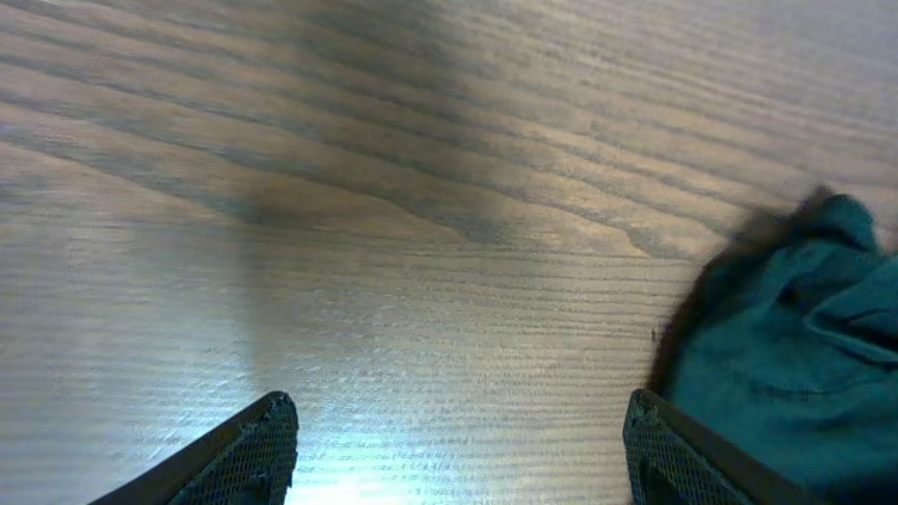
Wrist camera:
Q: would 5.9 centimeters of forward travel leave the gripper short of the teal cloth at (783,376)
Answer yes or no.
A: Yes
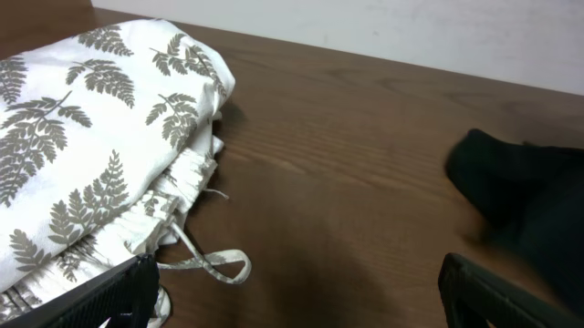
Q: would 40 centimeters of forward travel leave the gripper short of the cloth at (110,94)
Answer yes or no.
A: No
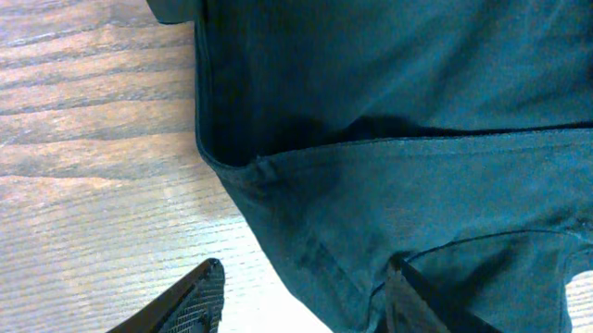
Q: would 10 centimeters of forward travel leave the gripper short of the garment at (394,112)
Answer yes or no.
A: No
